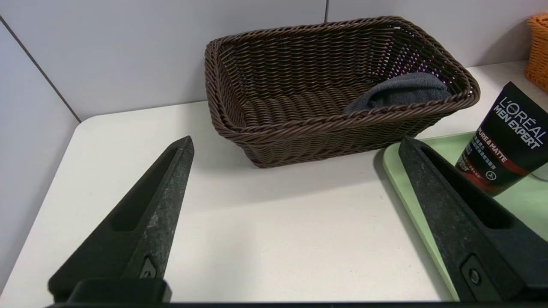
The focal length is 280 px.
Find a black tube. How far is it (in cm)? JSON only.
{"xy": [505, 136], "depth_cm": 25.3}
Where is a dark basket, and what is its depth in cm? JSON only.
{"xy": [300, 136], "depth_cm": 27.4}
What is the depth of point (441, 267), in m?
0.263
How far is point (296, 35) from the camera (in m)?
0.389
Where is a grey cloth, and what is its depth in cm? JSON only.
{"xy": [398, 89], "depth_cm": 32.0}
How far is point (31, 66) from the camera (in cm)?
36.7
